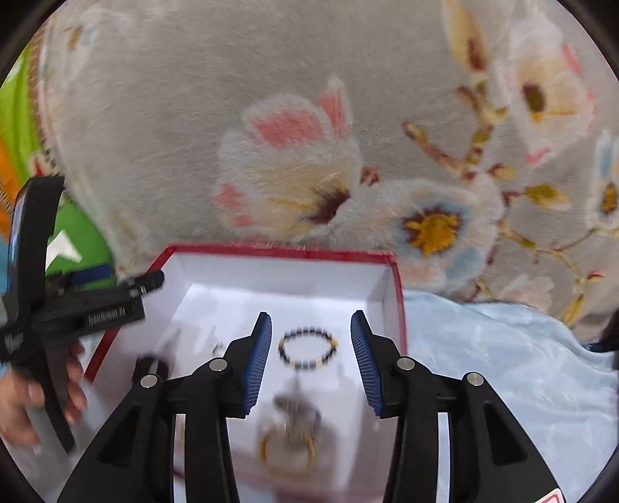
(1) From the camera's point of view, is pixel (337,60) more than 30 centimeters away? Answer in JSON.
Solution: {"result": false}
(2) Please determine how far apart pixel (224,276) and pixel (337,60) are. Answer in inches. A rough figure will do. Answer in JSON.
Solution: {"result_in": 12}
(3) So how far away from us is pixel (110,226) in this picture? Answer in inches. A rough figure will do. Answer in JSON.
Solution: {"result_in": 14}
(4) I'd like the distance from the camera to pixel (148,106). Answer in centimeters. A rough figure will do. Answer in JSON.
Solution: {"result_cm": 19}
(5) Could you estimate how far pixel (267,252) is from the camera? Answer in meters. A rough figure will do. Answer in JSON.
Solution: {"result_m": 0.30}
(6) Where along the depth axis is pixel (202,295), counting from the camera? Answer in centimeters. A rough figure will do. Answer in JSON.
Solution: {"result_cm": 36}
